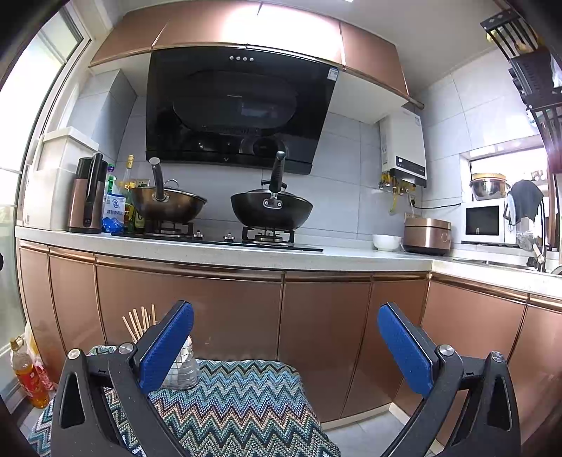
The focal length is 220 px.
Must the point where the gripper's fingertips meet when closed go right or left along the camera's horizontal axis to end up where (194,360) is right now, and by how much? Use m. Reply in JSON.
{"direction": "left", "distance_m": 0.221}

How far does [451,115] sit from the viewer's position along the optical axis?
41.09 inches

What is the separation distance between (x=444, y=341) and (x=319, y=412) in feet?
1.850

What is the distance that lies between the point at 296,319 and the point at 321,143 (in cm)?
102.4

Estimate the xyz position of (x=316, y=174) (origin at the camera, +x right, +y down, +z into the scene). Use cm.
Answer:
(17.7, -37.8, 121.0)

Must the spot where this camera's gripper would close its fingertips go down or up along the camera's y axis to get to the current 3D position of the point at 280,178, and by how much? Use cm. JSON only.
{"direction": "up", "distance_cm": 21.4}

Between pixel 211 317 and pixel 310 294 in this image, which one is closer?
pixel 211 317

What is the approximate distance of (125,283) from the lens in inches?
18.93

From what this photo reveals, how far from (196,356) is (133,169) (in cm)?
104.6

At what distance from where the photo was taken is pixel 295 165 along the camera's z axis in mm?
1105

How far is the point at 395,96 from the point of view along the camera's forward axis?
2.932 ft

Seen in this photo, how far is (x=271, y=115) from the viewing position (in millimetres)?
816

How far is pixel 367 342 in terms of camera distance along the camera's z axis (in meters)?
0.677

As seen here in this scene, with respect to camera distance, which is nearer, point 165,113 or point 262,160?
point 165,113

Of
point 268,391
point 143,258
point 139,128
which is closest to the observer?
point 268,391

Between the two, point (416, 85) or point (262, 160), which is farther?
point (416, 85)

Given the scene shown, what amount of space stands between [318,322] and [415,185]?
50.80 inches

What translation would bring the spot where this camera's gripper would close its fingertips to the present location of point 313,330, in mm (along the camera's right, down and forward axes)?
(83, 241, 491)

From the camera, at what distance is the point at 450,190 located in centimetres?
114.3

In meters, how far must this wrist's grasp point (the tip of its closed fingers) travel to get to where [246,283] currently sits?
0.454

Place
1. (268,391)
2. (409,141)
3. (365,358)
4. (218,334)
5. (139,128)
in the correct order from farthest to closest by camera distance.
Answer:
(409,141) → (139,128) → (365,358) → (218,334) → (268,391)

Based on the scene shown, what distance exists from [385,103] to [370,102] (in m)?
0.093

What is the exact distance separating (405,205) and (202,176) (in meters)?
1.337

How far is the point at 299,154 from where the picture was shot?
106.5 cm

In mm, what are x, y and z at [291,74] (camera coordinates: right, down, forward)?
(25, -739, 765)

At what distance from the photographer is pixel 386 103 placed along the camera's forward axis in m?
0.980

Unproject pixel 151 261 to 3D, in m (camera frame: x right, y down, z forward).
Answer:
(-0.357, 0.057, 0.497)
